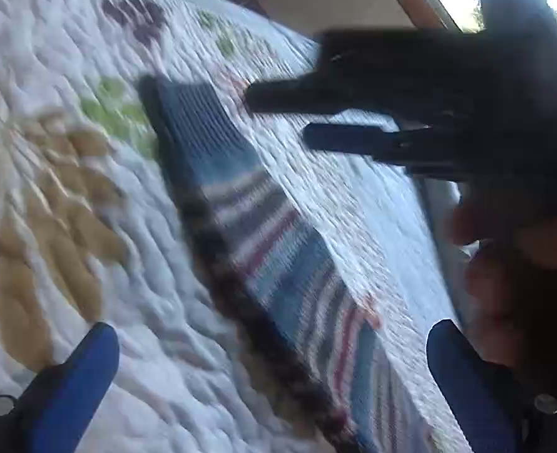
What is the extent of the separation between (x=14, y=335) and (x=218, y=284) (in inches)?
4.97

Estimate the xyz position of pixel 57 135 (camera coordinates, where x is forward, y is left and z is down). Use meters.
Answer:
(0.158, 0.105, -0.043)

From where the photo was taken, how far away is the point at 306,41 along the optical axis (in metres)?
0.83

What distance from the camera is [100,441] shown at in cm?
11.5

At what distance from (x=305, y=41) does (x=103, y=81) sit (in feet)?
2.39

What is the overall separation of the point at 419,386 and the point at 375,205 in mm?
346

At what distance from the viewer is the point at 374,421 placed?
26.8cm

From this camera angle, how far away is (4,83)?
0.14 metres

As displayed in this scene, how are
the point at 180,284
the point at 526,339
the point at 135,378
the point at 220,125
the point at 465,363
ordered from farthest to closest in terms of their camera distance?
the point at 220,125, the point at 180,284, the point at 135,378, the point at 526,339, the point at 465,363

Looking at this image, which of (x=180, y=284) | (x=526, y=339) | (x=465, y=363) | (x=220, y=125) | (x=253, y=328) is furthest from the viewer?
(x=220, y=125)

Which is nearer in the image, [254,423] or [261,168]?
[254,423]

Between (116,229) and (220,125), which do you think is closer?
(116,229)

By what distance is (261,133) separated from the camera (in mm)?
369

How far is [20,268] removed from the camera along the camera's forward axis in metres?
0.12

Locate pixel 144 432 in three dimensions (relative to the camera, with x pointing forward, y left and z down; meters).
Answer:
(0.133, 0.053, 0.084)

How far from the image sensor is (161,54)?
275 millimetres

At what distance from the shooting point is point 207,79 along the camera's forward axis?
32.2 cm

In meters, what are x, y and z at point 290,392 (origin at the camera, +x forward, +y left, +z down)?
(0.226, -0.007, 0.104)

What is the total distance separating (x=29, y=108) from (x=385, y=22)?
1.98m

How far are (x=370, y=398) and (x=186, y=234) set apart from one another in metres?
0.20

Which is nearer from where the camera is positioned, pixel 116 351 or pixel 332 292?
pixel 116 351

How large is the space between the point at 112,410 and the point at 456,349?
0.402ft

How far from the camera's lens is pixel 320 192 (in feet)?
1.45
